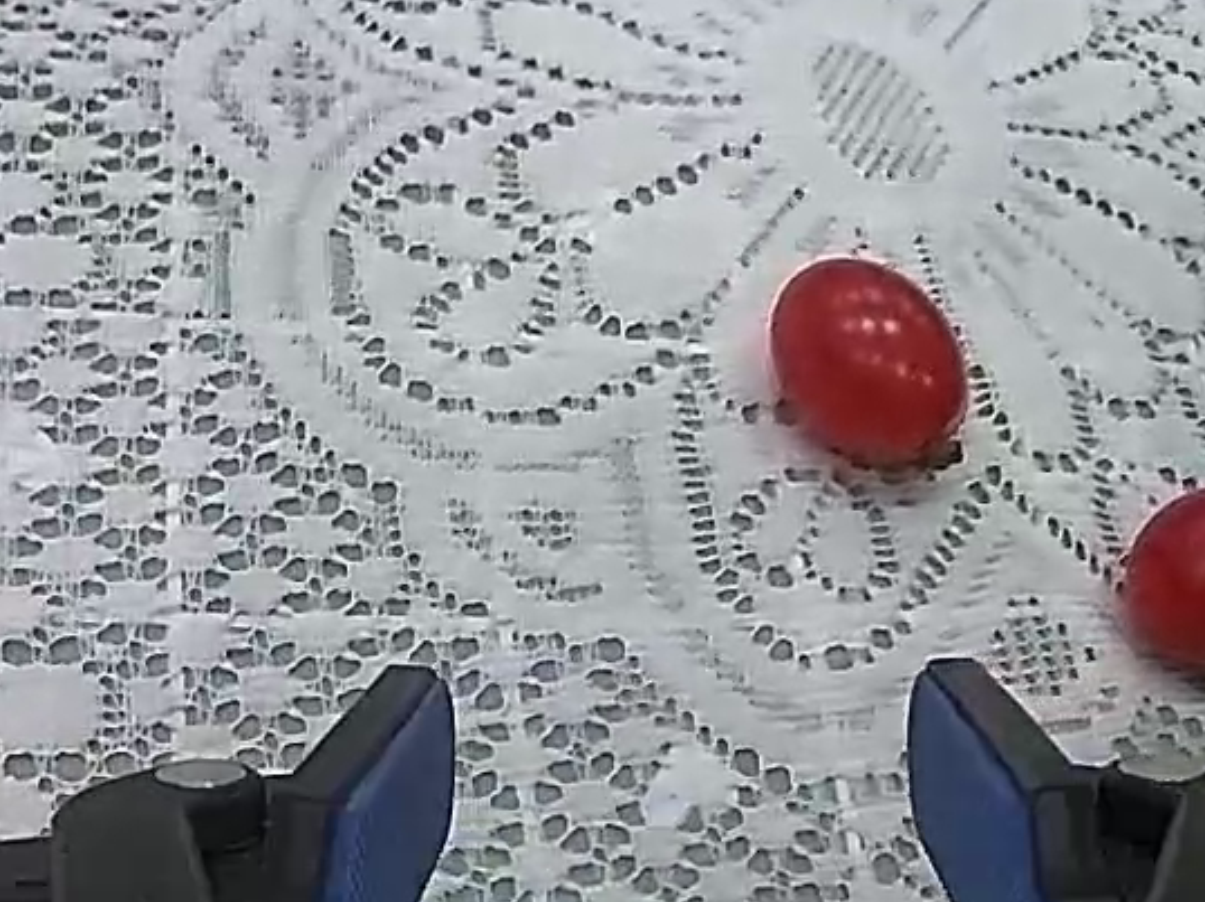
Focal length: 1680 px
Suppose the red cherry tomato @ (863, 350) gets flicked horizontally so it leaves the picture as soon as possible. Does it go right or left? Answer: right
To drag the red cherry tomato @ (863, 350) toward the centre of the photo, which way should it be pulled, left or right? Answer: left
